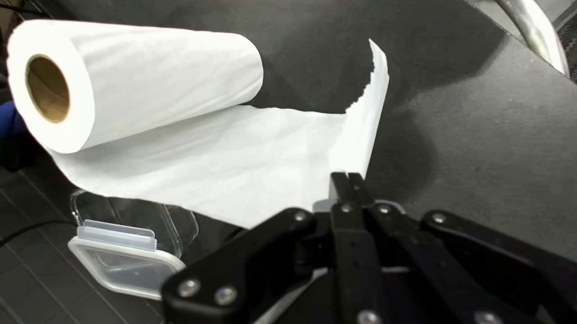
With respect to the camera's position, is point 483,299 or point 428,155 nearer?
point 483,299

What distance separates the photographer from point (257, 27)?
0.346m

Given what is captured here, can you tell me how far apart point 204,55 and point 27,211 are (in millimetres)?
485

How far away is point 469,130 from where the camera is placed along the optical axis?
29.9 centimetres

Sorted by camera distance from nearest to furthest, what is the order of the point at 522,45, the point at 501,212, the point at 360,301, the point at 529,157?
the point at 360,301
the point at 522,45
the point at 529,157
the point at 501,212

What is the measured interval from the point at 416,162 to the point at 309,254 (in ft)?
0.779

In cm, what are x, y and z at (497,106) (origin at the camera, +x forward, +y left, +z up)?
(28.5, -18.0, 4.8)

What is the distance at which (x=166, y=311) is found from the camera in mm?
79

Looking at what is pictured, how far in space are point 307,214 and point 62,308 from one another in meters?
0.550

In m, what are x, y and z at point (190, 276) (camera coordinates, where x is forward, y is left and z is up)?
(0.089, 0.026, -0.031)

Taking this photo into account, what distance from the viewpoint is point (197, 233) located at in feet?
1.502

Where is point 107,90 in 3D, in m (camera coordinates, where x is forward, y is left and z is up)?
(0.173, 0.094, 0.038)

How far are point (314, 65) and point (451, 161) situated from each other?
16.3 centimetres

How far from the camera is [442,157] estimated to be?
1.032 ft

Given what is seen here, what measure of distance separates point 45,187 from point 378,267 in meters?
0.626

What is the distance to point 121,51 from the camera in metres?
0.180

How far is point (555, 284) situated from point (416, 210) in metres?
0.257

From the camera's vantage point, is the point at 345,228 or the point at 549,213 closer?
the point at 345,228

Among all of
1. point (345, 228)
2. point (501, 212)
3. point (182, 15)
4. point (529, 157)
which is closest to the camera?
point (345, 228)

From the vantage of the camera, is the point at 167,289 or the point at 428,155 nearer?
the point at 167,289

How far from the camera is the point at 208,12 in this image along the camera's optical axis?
0.362 m

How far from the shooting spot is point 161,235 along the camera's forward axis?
1.356ft

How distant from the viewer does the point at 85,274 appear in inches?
20.62
